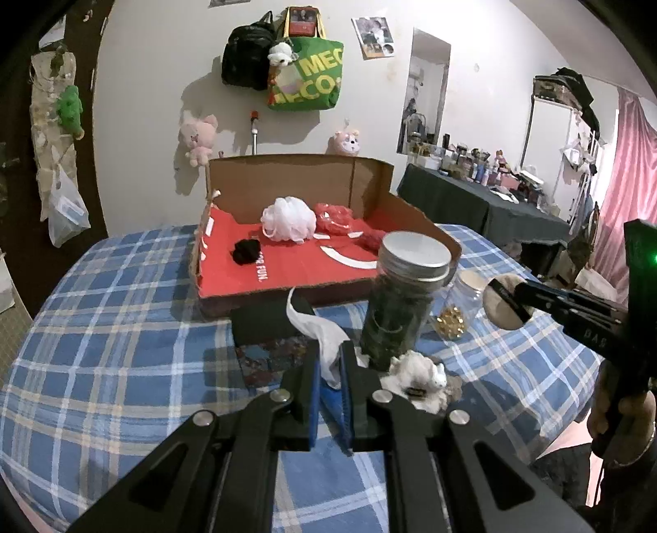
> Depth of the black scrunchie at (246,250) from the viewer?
around 346 millimetres
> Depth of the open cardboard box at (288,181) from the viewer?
around 449 millimetres
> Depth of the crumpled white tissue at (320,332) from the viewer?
around 138 millimetres
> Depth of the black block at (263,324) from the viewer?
around 187 millimetres
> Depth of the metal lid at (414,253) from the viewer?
around 179 millimetres
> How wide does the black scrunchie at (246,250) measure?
around 46 millimetres
